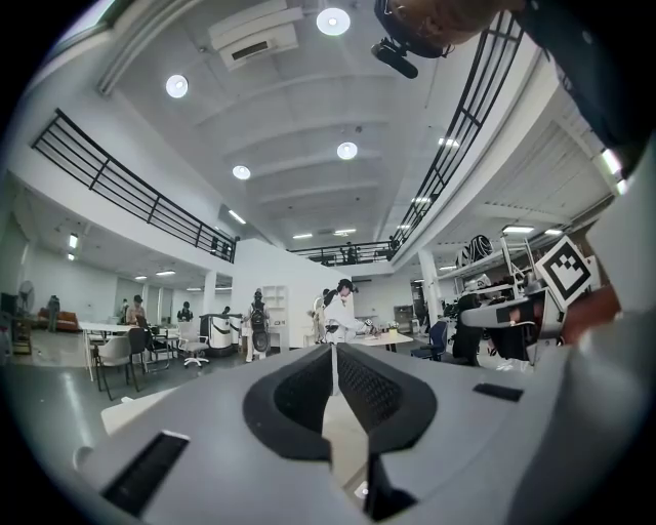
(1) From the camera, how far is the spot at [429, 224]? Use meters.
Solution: Around 2.77 metres.
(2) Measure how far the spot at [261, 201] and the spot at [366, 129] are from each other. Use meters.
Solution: Straight line: 4.84 metres.
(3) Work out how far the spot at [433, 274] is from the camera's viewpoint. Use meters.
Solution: Roughly 3.08 metres from the viewpoint.
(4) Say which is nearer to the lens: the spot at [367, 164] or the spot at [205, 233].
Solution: The spot at [205, 233] is the nearer one.
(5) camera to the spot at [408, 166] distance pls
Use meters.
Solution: Depth: 4.27 metres.
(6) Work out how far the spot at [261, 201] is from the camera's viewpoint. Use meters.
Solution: It's 6.04 metres away.
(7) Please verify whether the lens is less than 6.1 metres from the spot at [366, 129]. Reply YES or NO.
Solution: YES.
